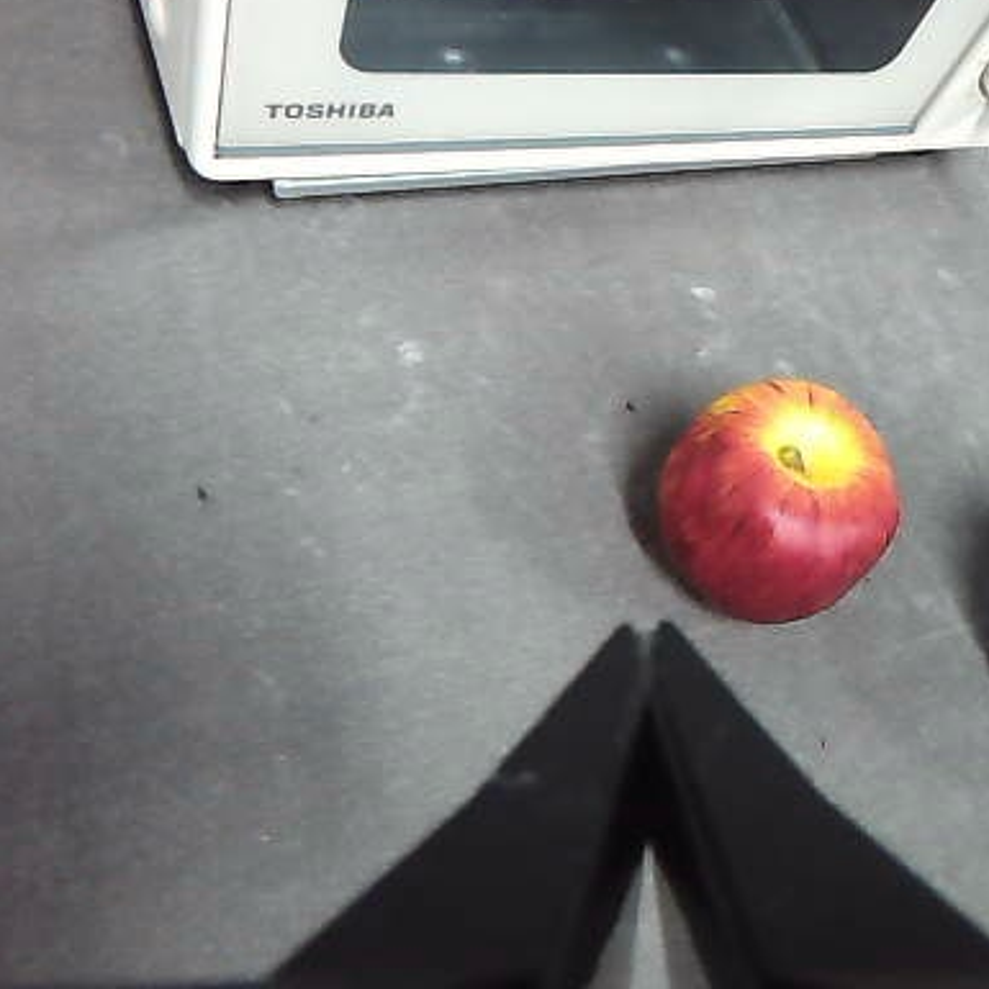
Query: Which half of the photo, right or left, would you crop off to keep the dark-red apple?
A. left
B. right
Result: A. left
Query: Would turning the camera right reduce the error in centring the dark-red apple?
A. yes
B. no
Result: A. yes
